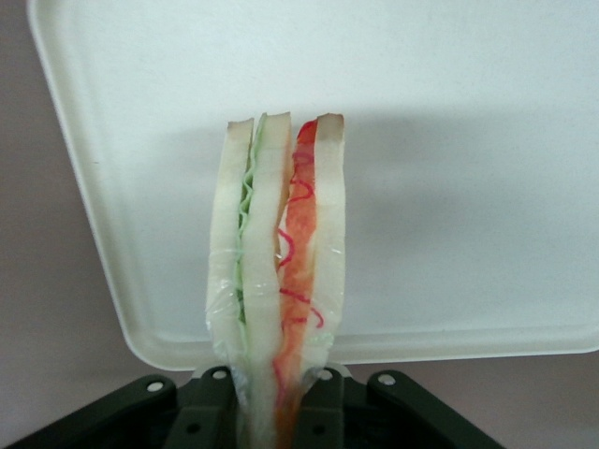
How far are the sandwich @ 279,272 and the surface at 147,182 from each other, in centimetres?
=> Between the sandwich @ 279,272 and the surface at 147,182, the distance is 15.3 centimetres.
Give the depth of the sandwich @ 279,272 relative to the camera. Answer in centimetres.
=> In camera coordinates, the sandwich @ 279,272 has a depth of 11.7 centimetres.
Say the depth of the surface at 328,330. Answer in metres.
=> The surface at 328,330 has a depth from the camera of 0.112 metres.
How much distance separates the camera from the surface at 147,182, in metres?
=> Seen from the camera, the surface at 147,182 lies at a depth of 0.232 metres.
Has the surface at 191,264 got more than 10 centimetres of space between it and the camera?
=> Yep.
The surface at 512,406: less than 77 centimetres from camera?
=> Yep.
